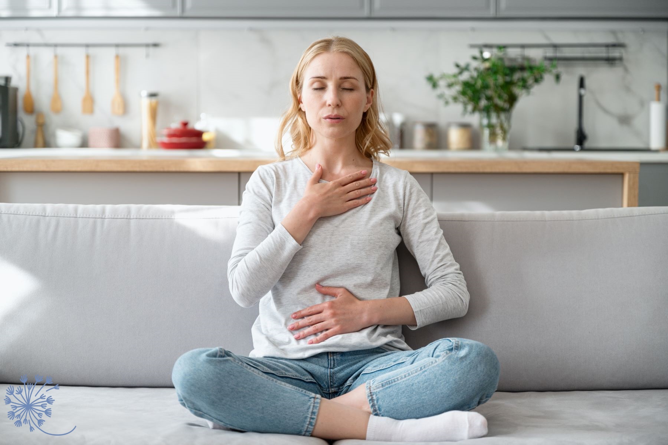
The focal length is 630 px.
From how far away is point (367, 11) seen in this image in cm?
338

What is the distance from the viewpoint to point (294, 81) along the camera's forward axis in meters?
1.54

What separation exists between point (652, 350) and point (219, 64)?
286 centimetres

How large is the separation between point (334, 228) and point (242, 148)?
7.99 feet

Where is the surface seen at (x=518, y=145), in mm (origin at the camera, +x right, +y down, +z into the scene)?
(1092, -455, 3709)

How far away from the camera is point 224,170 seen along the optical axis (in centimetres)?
244

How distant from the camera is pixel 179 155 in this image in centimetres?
327

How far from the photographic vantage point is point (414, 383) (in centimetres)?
115

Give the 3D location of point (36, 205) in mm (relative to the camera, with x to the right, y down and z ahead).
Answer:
(-717, -40, 1515)

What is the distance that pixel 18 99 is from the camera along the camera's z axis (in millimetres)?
3643

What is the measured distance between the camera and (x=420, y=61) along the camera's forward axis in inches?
143

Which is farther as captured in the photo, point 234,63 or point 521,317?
point 234,63

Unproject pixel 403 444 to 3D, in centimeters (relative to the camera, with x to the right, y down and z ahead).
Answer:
(12, 39, 110)

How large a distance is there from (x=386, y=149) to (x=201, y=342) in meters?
0.65

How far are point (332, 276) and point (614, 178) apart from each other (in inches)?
65.4

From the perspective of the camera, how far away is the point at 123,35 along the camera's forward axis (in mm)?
3611

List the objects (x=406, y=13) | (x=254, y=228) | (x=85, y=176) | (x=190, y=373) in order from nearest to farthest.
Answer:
(x=190, y=373) → (x=254, y=228) → (x=85, y=176) → (x=406, y=13)

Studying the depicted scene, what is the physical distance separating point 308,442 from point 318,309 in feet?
0.95

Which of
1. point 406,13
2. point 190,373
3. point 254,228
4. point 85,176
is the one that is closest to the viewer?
point 190,373

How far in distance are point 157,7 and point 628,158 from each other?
8.26 feet

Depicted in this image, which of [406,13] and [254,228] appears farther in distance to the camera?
[406,13]

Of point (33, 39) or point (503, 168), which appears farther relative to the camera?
point (33, 39)

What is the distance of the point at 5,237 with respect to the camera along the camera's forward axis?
1482mm
